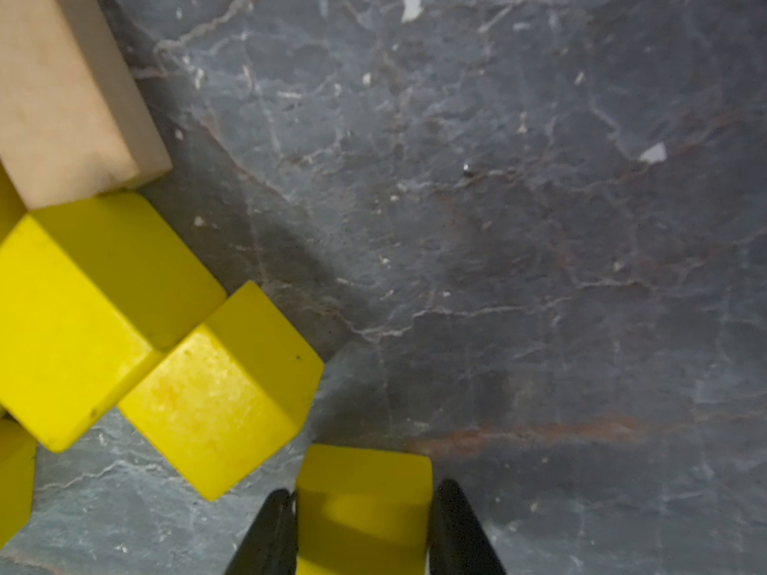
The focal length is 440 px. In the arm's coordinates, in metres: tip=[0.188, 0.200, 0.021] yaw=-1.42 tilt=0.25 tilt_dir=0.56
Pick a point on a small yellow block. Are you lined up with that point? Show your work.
Small yellow block: at (362, 531)
Spot straight below the gripper: (360, 522)
Gap right in the image ≈ 0.001 m
Gap up in the image ≈ 0.001 m
Image right, in the arm's axes = (cos(yaw), sin(yaw)) = (cos(-1.42), sin(-1.42)) = (0.150, -0.989)
Image up, in the arm's axes = (-sin(yaw), cos(yaw)) = (0.989, 0.150)
Move = gap right · image right + gap up · image up = 0.001 · (0.150, -0.989) + 0.001 · (0.989, 0.150) = (0.001, -0.001) m
Goal = tip + move = (0.188, 0.200) + (0.001, -0.001) = (0.189, 0.199) m
Length of the move = √(0.001² + (-0.001)²) = 0.001 m
Lined up (within 0.02 m)? 0.001 < 0.02, so yes
